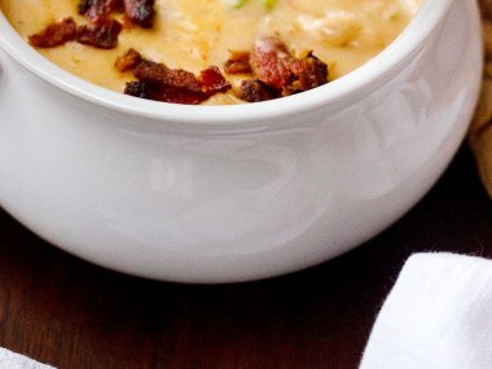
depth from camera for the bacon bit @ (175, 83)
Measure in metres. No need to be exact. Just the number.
0.47
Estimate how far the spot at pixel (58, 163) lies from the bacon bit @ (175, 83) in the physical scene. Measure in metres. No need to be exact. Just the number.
0.03
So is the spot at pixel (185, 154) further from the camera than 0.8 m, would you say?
no
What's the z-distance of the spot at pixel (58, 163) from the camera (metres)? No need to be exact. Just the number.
0.46
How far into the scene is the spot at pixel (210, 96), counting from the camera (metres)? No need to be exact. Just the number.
0.47
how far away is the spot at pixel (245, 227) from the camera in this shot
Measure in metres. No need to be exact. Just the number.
0.46
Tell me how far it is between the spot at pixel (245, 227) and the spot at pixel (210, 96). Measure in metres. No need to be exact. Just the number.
0.03
